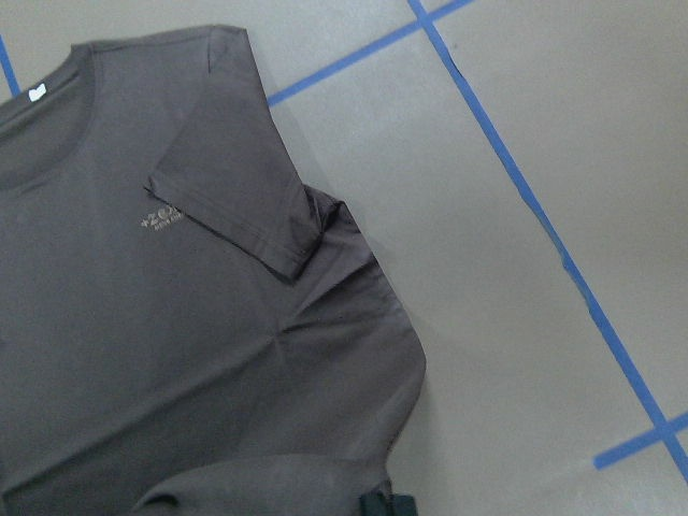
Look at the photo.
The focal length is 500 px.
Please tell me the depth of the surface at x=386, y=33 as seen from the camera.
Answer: about 0.472 metres
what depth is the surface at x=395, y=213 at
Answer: about 0.439 metres
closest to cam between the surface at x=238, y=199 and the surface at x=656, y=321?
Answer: the surface at x=656, y=321
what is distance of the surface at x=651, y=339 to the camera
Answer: about 0.391 metres
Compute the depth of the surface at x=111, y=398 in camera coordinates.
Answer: about 0.438 metres
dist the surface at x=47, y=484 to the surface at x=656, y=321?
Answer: about 0.527 metres
